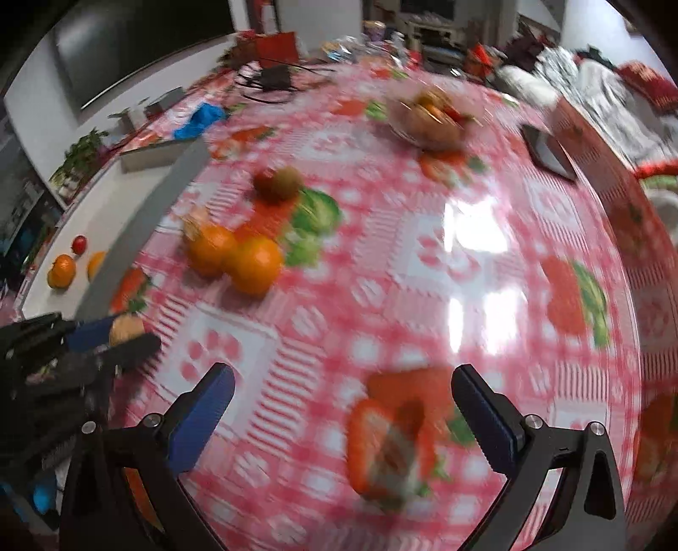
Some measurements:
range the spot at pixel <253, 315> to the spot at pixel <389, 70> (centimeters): 60.6
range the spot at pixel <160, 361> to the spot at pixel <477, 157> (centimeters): 35.5
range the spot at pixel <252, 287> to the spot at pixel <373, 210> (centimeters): 11.1
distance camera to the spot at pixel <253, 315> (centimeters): 15.8
